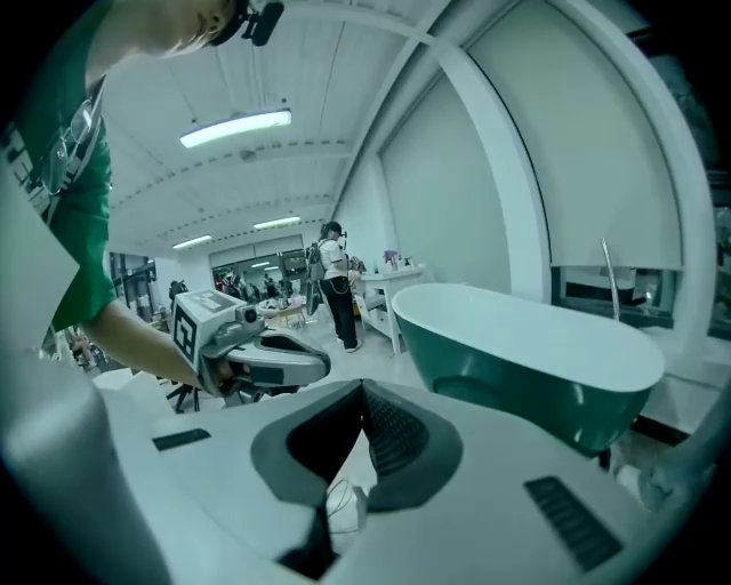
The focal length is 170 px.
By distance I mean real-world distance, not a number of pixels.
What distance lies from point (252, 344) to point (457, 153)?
5.846 feet

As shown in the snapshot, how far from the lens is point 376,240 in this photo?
2546 mm

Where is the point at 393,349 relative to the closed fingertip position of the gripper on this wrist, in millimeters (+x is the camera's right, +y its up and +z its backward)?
(304, -507, -1641)

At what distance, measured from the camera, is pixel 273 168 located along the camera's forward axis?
230.4 centimetres

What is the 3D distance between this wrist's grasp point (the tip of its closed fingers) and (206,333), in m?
0.170

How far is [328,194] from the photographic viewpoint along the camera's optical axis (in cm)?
385.3

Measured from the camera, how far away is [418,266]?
63.65 inches

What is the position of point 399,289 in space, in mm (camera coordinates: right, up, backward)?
(316, 56, -1576)

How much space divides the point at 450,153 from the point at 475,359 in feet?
5.321

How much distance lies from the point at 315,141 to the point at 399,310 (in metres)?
2.736

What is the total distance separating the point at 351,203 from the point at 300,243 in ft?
5.462

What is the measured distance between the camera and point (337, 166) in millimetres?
2726

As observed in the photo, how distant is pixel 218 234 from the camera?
3.542 metres

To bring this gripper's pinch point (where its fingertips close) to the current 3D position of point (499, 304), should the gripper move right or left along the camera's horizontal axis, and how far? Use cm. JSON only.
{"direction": "right", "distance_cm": 80.2}

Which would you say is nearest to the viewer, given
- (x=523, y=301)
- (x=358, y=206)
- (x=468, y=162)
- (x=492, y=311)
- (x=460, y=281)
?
(x=523, y=301)

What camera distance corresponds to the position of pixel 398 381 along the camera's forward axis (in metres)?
1.223

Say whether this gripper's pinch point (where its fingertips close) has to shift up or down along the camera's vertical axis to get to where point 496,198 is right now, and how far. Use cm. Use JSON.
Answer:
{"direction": "up", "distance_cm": 74.1}

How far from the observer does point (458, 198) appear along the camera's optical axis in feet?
4.092

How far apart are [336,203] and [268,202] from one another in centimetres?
161.1

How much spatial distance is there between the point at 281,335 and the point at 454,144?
180.6 centimetres

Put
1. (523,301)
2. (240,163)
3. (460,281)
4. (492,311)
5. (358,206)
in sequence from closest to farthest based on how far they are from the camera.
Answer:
(523,301), (492,311), (460,281), (240,163), (358,206)

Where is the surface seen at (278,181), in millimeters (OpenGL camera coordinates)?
(-1653, 2182, -2720)

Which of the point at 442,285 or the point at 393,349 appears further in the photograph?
the point at 393,349

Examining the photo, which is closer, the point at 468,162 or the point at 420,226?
the point at 468,162

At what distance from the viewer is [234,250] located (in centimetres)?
373.3

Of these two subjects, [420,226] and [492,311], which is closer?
[492,311]

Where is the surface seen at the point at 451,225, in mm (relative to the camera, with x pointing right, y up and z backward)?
(785, 635, -1403)
